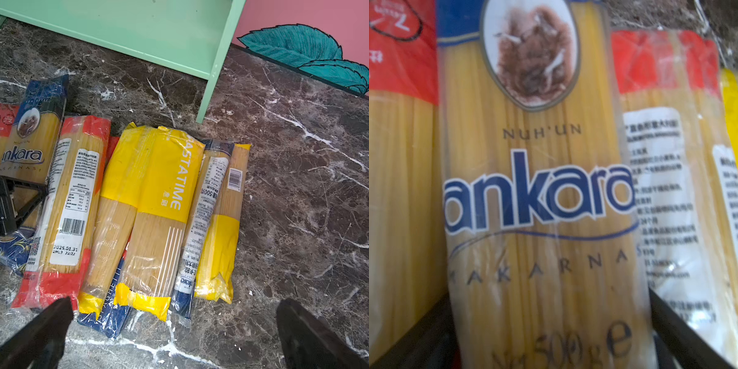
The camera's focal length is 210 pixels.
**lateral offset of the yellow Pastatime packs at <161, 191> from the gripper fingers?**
1.5 centimetres left

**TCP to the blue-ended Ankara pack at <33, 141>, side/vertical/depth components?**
21.5 centimetres left, then 0.6 centimetres up, then 26.4 centimetres forward

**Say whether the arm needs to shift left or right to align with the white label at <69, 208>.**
Left

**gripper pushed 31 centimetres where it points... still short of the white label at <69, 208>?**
No

